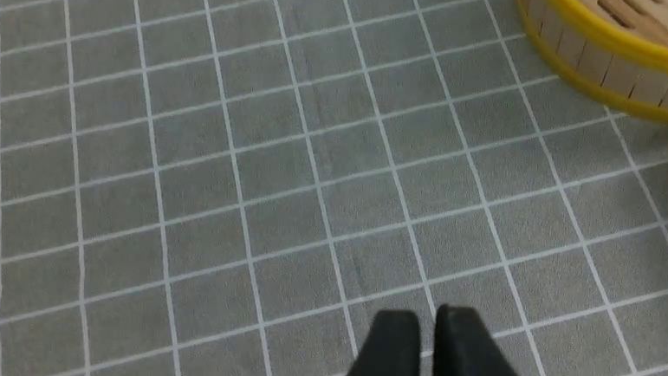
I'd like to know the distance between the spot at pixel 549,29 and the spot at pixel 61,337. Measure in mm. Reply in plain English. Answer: They're about 344 mm apart.
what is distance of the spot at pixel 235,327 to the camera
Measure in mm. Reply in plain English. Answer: 451 mm, roughly.
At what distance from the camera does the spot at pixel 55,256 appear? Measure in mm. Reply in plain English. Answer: I'd estimate 480 mm.
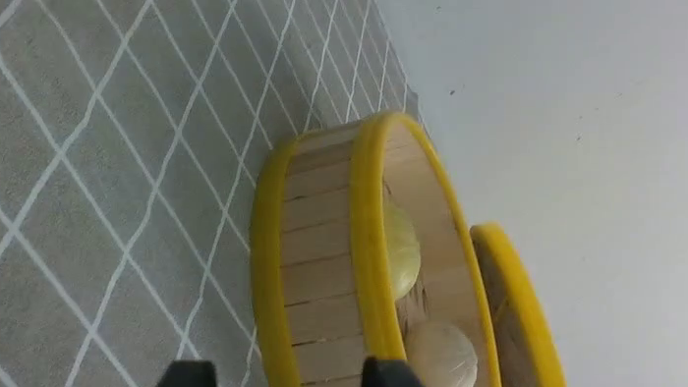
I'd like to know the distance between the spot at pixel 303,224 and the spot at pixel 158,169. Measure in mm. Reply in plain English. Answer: They're about 99 mm apart.
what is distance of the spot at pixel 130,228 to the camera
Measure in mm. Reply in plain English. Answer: 324 mm, roughly.
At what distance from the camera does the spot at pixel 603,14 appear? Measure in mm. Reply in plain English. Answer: I'd estimate 831 mm.
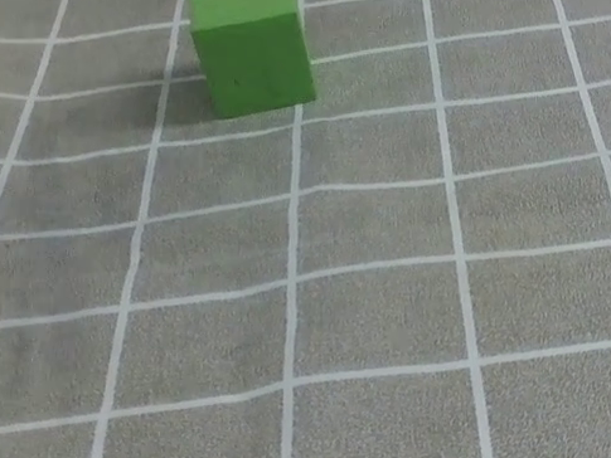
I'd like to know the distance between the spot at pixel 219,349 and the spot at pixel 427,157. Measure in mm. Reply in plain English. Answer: They're about 98 mm apart.
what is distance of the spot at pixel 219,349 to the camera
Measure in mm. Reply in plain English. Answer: 320 mm, roughly.
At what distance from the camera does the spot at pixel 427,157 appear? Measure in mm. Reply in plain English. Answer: I'd estimate 369 mm.
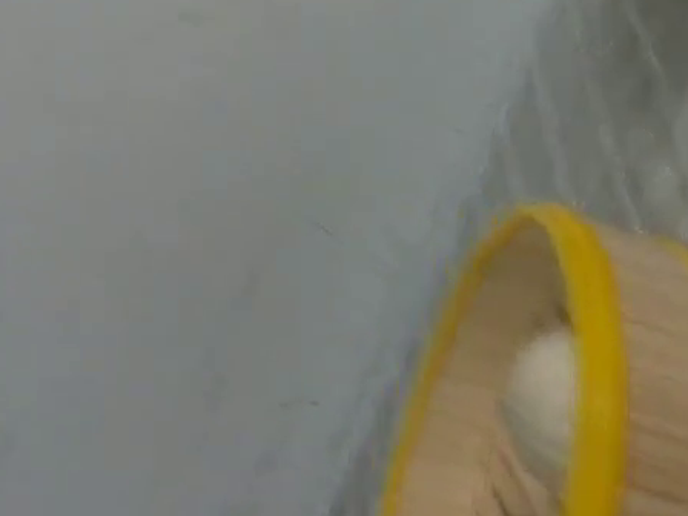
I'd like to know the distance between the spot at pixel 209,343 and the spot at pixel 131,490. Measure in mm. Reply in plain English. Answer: They're about 154 mm apart.
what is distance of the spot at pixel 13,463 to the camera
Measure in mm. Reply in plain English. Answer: 1075 mm, roughly.
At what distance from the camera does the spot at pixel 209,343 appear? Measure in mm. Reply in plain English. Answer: I'd estimate 1010 mm.
